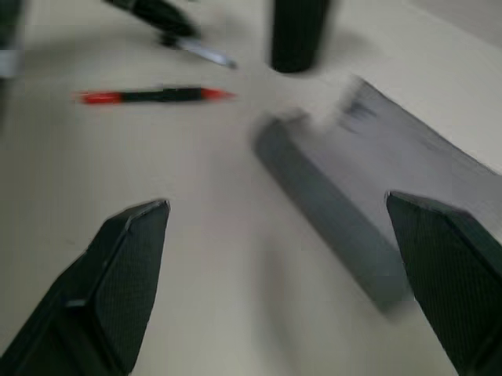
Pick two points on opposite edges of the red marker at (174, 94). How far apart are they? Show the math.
True size: about 13.8 cm
Edges: (79, 98), (229, 93)
Apparent size = sqrt((229 - 79)^2 + (98 - 93)^2) = 150 px
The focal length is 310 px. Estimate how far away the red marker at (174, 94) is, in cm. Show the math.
Distance from the camera = focal length * true size / apparent size = 310 * 13.8 / 150 = 28.5 cm
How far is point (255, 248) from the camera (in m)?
0.191
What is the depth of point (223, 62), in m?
0.337
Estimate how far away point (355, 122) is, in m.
0.267
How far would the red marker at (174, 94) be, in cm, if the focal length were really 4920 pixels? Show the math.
Distance from the camera = focal length * true size / apparent size = 4920 * 13.8 / 150 = 452.6 cm
